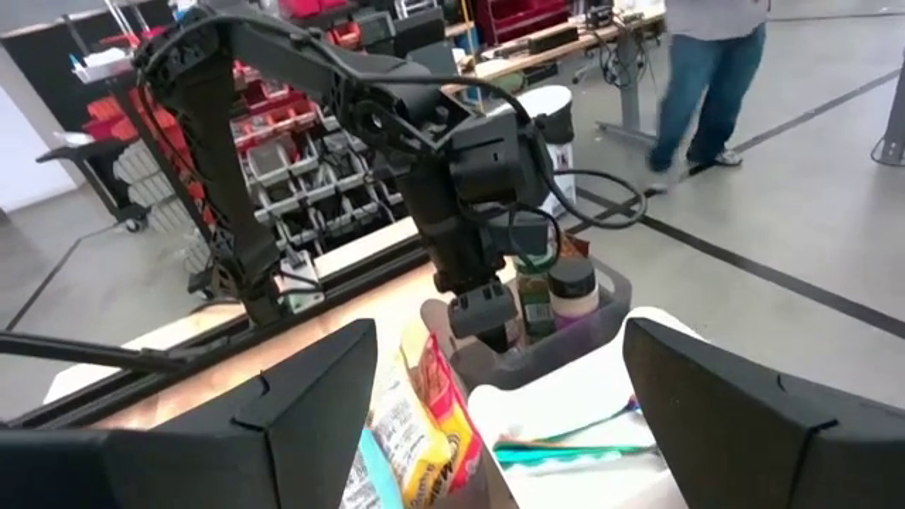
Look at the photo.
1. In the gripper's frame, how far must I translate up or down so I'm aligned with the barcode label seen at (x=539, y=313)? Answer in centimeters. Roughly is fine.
17 centimeters down
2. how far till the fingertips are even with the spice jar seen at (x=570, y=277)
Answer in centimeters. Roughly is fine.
around 30 centimeters
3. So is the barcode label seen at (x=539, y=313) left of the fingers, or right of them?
right
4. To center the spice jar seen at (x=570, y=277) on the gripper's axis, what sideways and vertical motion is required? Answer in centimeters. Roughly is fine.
10 centimeters to the right, then 11 centimeters down
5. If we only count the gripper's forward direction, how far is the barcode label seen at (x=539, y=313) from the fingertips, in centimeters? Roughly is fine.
around 35 centimeters
